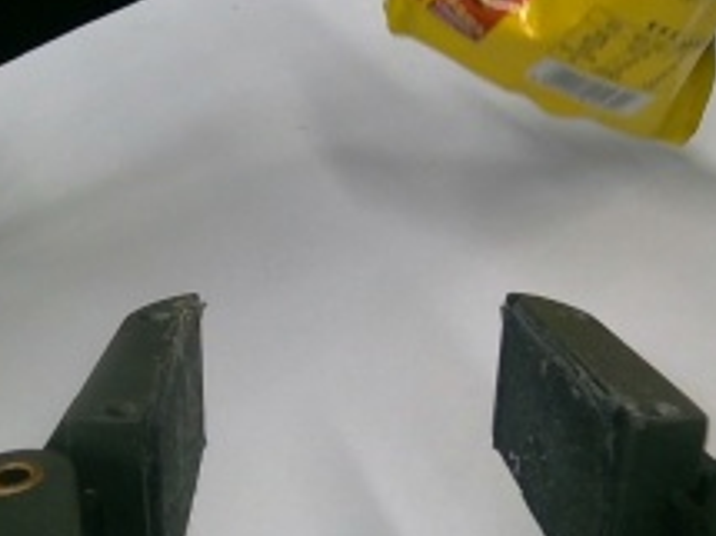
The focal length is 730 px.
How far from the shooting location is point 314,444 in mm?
196

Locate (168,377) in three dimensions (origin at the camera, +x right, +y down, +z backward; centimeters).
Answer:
(-2.2, 1.3, -8.1)

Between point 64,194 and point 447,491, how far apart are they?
0.683ft

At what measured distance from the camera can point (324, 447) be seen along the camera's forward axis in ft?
0.64

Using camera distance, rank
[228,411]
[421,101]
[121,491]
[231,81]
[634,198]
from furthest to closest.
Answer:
[231,81], [421,101], [634,198], [228,411], [121,491]

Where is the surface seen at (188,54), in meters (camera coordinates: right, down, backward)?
(-0.084, -0.105, -0.358)

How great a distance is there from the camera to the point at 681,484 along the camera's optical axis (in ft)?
0.24

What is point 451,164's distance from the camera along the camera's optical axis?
265mm

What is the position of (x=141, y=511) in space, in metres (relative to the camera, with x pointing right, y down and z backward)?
(-0.022, 0.025, -0.070)

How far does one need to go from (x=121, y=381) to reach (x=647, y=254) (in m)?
0.18

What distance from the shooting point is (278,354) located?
0.22 metres

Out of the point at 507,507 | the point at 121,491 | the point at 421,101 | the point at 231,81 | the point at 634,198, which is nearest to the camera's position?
the point at 121,491

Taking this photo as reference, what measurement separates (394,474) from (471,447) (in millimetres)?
21

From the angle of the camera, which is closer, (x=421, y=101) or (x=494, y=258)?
(x=494, y=258)

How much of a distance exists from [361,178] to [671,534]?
207 mm

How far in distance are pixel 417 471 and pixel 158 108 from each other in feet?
0.72

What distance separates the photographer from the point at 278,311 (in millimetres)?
231

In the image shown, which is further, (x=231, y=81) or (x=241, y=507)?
(x=231, y=81)

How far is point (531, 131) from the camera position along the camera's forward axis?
269mm

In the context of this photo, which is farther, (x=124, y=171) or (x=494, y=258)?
(x=124, y=171)

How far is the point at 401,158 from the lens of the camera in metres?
0.27

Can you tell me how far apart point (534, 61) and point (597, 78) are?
0.058 ft

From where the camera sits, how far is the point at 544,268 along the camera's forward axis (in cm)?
22.3
